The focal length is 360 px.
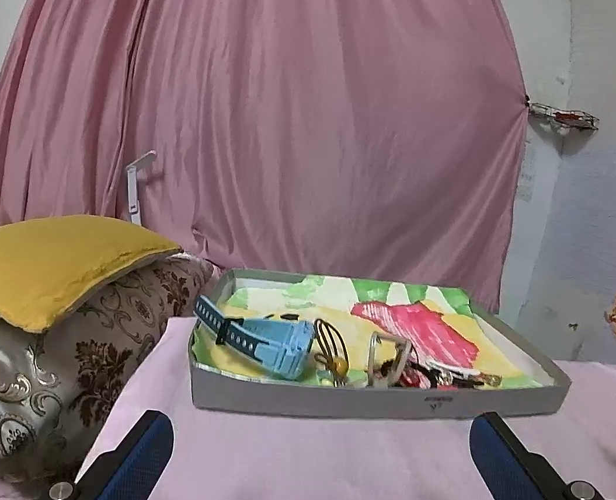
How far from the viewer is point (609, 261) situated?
38.42 inches

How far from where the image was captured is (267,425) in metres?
0.224

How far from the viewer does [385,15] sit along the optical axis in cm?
116.3

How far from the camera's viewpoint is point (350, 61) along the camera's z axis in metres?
1.202

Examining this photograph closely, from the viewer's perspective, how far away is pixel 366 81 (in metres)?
1.219

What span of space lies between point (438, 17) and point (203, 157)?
108.6 cm

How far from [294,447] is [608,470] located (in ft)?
0.913

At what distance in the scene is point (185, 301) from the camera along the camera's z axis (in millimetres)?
900

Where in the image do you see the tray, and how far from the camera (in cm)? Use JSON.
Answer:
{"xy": [375, 403], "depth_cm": 23.4}

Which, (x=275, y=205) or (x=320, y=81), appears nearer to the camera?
(x=320, y=81)

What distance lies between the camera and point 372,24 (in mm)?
1170

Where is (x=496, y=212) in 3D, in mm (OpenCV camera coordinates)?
(777, -182, 1354)

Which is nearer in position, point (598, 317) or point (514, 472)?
point (514, 472)

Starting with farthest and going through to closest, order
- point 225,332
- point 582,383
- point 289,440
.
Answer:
point 582,383
point 225,332
point 289,440

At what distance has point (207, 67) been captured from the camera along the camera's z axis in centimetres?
122.4

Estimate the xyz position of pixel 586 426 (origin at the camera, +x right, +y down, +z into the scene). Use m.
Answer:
(0.284, 0.164, 0.248)

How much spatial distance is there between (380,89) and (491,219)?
689mm

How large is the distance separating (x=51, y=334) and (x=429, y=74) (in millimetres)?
1399
